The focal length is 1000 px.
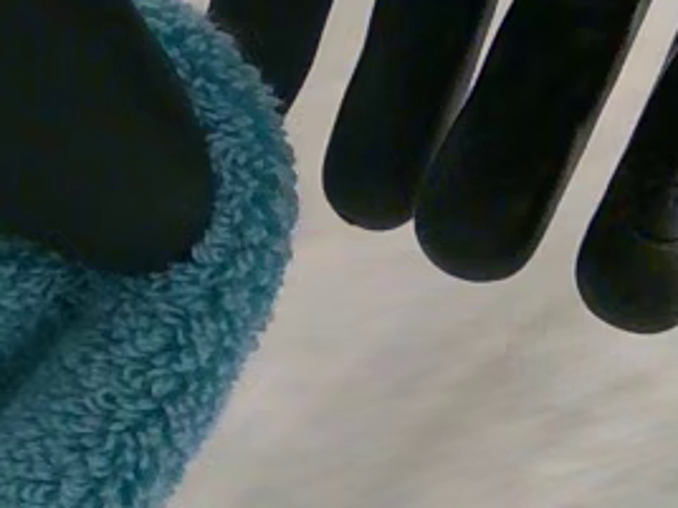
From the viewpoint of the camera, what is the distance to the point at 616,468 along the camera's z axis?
22.96 inches

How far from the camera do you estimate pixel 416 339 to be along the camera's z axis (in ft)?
2.12

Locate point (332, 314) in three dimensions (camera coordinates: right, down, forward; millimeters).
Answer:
(-4, 41, 670)

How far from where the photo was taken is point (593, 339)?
61.6 centimetres

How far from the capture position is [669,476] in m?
0.57

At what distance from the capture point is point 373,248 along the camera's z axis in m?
0.68

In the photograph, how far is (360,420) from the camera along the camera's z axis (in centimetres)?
63.8

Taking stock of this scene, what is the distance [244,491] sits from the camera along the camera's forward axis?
642 mm

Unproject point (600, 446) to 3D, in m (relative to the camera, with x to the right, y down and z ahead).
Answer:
(0.156, 0.115, 0.590)

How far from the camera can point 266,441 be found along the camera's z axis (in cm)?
65.1

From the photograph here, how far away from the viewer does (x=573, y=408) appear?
1.981 ft
